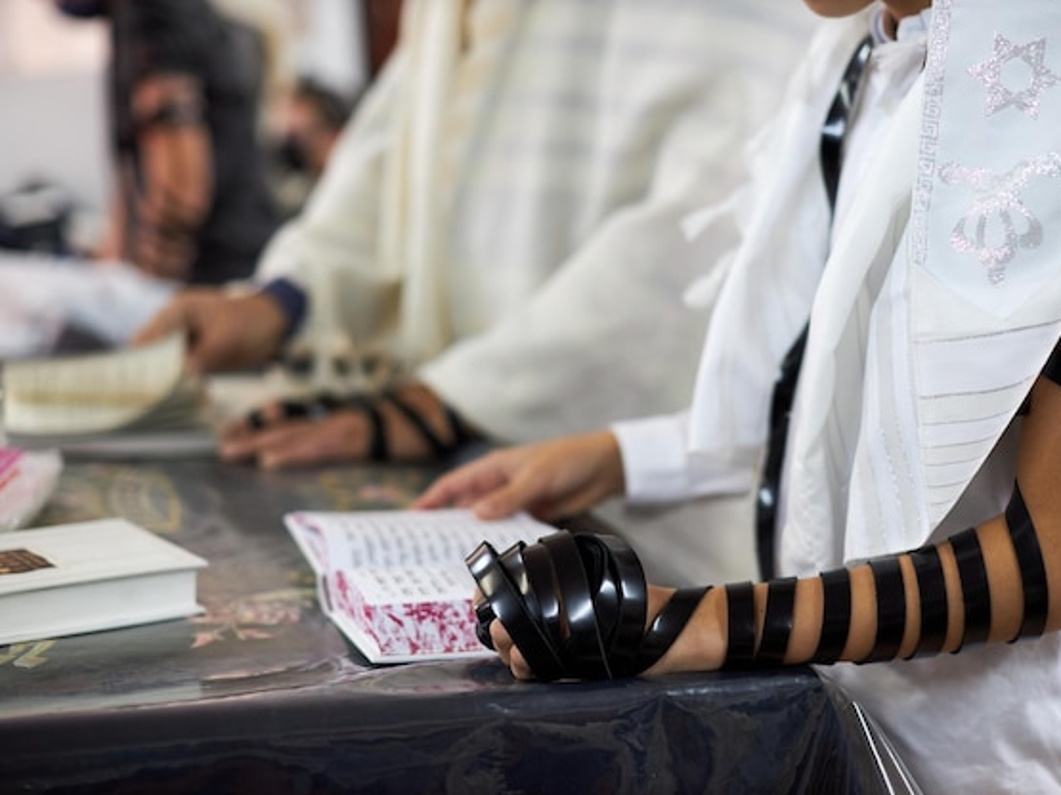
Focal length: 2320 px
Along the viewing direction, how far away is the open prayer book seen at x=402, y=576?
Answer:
It's about 1.25 metres away.
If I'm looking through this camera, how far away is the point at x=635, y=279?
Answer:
1.84 metres, roughly.
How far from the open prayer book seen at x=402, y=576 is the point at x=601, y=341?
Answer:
Just about 0.62 metres.
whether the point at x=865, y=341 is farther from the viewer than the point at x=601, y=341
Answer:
no
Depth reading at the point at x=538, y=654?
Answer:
1.12 metres or so.
